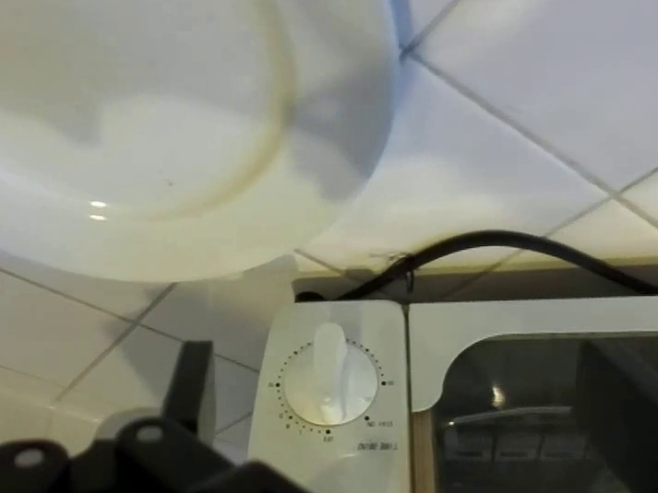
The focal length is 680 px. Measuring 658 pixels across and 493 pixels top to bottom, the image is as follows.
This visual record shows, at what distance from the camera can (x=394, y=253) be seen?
32.0 centimetres

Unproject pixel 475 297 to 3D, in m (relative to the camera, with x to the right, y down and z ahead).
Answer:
(0.073, 0.026, 0.346)

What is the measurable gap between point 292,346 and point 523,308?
10.3 centimetres

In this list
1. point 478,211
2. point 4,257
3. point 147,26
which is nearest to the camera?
point 147,26

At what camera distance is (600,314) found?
0.977 feet

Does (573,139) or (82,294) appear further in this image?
(82,294)

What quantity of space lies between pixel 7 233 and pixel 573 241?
0.247m

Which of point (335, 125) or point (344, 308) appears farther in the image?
point (344, 308)

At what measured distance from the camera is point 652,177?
0.277 meters

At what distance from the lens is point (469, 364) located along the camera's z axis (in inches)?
11.55

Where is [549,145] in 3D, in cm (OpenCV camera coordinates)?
(8.2, -3.8, 26.6)

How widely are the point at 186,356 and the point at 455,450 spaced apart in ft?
0.570

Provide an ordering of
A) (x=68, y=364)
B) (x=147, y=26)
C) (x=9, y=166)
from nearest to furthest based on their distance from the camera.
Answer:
(x=147, y=26)
(x=9, y=166)
(x=68, y=364)

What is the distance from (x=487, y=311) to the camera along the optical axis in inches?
11.96

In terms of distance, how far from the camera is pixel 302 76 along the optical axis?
0.223 meters

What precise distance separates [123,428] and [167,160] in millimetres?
165

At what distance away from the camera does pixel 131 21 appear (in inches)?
8.47

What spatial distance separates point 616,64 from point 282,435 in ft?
0.599

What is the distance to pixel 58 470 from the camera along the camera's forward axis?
10.0cm

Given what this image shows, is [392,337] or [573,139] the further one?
[392,337]

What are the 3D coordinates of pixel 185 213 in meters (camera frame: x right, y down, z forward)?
(-0.061, -0.014, 0.281)

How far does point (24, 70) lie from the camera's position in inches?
9.06

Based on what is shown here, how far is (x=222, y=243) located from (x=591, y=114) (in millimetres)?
150
